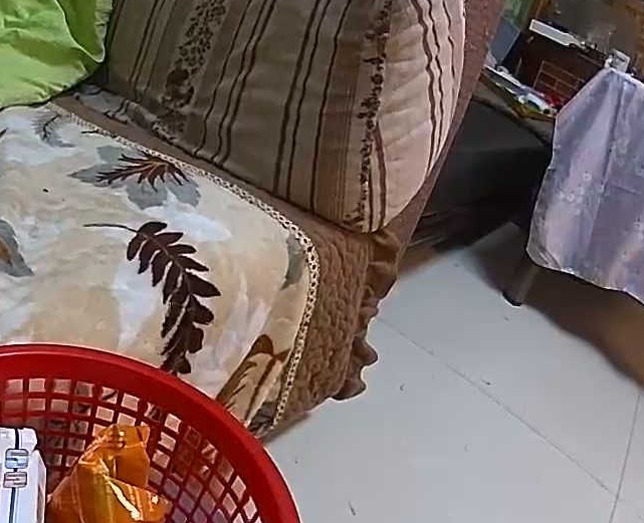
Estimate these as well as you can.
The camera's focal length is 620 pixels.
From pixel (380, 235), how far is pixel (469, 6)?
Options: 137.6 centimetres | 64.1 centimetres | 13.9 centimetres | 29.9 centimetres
29.9 centimetres

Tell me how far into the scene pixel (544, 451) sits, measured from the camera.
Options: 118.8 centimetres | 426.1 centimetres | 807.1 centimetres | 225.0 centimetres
118.8 centimetres

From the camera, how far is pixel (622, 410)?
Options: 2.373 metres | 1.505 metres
1.505 metres

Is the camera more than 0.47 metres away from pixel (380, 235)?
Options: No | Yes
Yes

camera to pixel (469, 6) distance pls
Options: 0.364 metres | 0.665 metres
0.665 metres

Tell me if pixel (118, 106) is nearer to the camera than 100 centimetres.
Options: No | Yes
Yes

